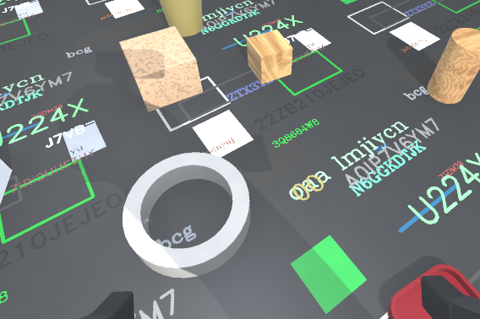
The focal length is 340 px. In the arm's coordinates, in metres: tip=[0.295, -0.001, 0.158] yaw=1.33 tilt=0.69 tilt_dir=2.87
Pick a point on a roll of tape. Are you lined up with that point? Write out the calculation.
Roll of tape: at (159, 185)
Where the gripper would land, going straight down: below the picture
Gap right in the picture: about -0.098 m
Gap up in the picture: about 0.128 m
Picture right, in the arm's axes = (cos(yaw), sin(yaw)) = (cos(1.33), sin(1.33)) = (0.238, 0.971)
Picture up, in the arm's axes = (-sin(yaw), cos(yaw)) = (-0.971, 0.238)
Move = gap right * picture right + gap up * picture up = -0.098 * (0.238, 0.971) + 0.128 * (-0.971, 0.238) = (-0.148, -0.065) m
Goal = tip + move = (0.295, -0.001) + (-0.148, -0.065) = (0.147, -0.066) m
Length of the move = sqrt((-0.148)^2 + (-0.065)^2) = 0.162 m
Lined up (within 0.02 m)? 0.162 >= 0.02, so no
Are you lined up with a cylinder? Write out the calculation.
Cylinder: at (459, 64)
Where the gripper would land, going straight down: below the picture
Gap right in the picture: about 0.202 m
Gap up in the picture: about 0.235 m
Picture right, in the arm's axes = (cos(yaw), sin(yaw)) = (cos(1.33), sin(1.33)) = (0.238, 0.971)
Picture up, in the arm's axes = (-sin(yaw), cos(yaw)) = (-0.971, 0.238)
Move = gap right * picture right + gap up * picture up = 0.202 * (0.238, 0.971) + 0.235 * (-0.971, 0.238) = (-0.180, 0.252) m
Goal = tip + move = (0.295, -0.001) + (-0.180, 0.252) = (0.115, 0.251) m
Length of the move = sqrt((-0.180)^2 + 0.252^2) = 0.310 m
Lined up (within 0.02 m)? 0.310 >= 0.02, so no
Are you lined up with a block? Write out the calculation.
Block: at (270, 56)
Where the gripper would land, going straight down: below the picture
Gap right in the picture: about 0.007 m
Gap up in the picture: about 0.277 m
Picture right, in the arm's axes = (cos(yaw), sin(yaw)) = (cos(1.33), sin(1.33)) = (0.238, 0.971)
Picture up, in the arm's axes = (-sin(yaw), cos(yaw)) = (-0.971, 0.238)
Move = gap right * picture right + gap up * picture up = 0.007 * (0.238, 0.971) + 0.277 * (-0.971, 0.238) = (-0.267, 0.073) m
Goal = tip + move = (0.295, -0.001) + (-0.267, 0.073) = (0.028, 0.072) m
Length of the move = sqrt((-0.267)^2 + 0.073^2) = 0.277 m
Lined up (within 0.02 m)? 0.277 >= 0.02, so no
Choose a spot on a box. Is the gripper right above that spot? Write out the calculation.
Box: at (162, 67)
Where the gripper would land, going straight down: below the picture
Gap right in the picture: about -0.106 m
Gap up in the picture: about 0.246 m
Picture right, in the arm's axes = (cos(yaw), sin(yaw)) = (cos(1.33), sin(1.33)) = (0.238, 0.971)
Picture up, in the arm's axes = (-sin(yaw), cos(yaw)) = (-0.971, 0.238)
Move = gap right * picture right + gap up * picture up = -0.106 * (0.238, 0.971) + 0.246 * (-0.971, 0.238) = (-0.264, -0.044) m
Goal = tip + move = (0.295, -0.001) + (-0.264, -0.044) = (0.031, -0.045) m
Length of the move = sqrt((-0.264)^2 + (-0.044)^2) = 0.268 m
Lined up (within 0.02 m)? 0.268 >= 0.02, so no
